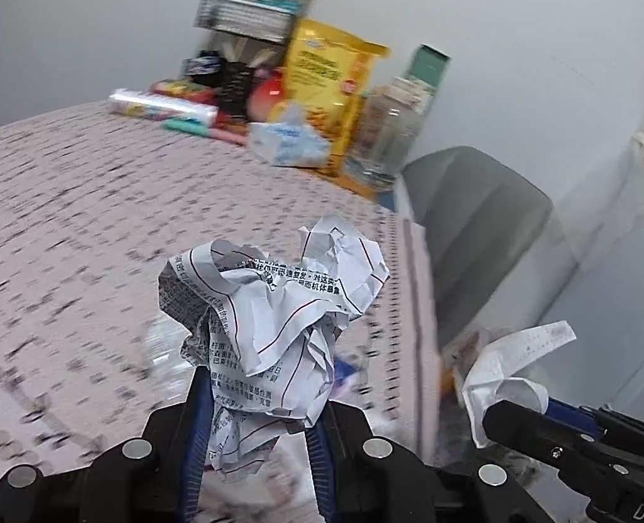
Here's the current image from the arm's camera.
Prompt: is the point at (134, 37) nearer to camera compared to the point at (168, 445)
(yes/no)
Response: no

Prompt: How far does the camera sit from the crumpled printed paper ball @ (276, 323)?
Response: about 9 centimeters

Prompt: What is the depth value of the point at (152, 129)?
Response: about 60 centimeters

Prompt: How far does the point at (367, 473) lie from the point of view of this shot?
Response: about 7 centimeters

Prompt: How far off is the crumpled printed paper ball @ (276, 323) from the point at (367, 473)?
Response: about 4 centimeters

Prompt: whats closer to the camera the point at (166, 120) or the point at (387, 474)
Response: the point at (387, 474)

